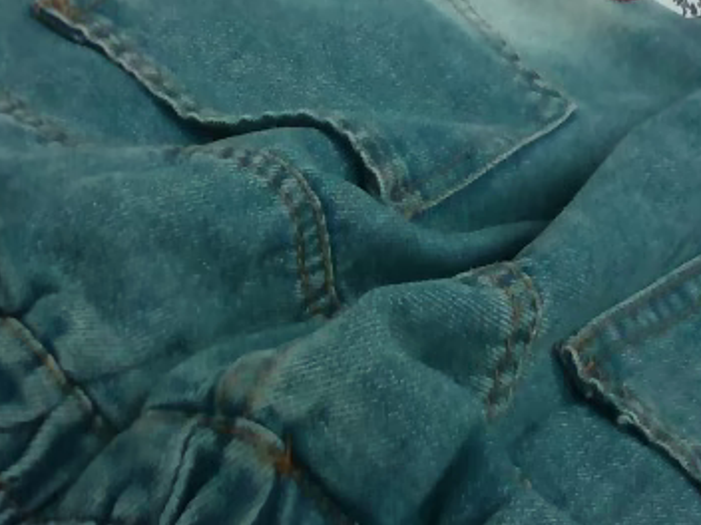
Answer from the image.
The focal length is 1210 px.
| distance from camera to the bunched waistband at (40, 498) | 21.3 centimeters |
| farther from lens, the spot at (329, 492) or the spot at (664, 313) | The spot at (664, 313) |
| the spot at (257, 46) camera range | 33.5 centimeters |
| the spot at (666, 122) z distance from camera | 34.4 centimeters |
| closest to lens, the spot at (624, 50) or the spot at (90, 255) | The spot at (90, 255) |
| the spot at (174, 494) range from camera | 21.1 centimeters |
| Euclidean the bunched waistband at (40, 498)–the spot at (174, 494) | 2.5 centimeters |
